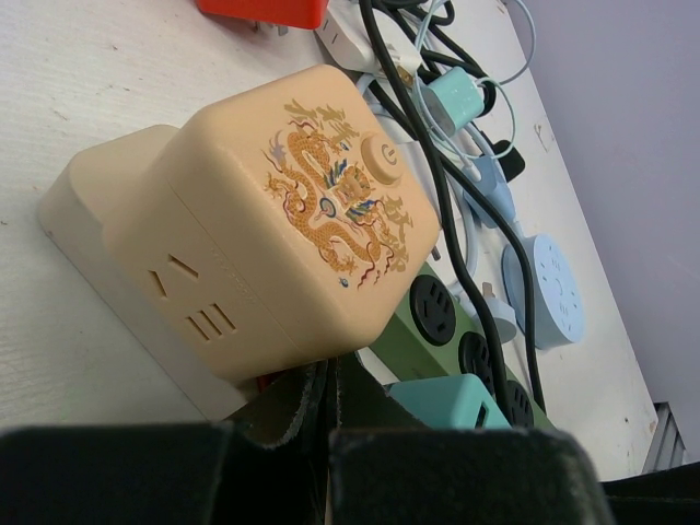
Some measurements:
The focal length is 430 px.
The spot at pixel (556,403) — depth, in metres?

0.363

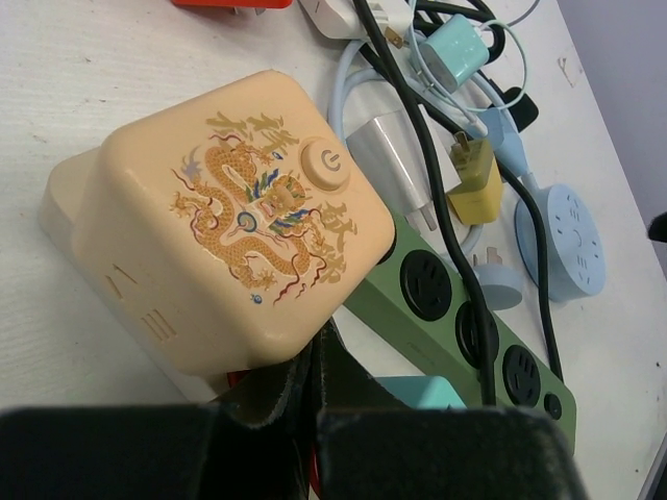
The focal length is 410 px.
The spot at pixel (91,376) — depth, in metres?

0.131

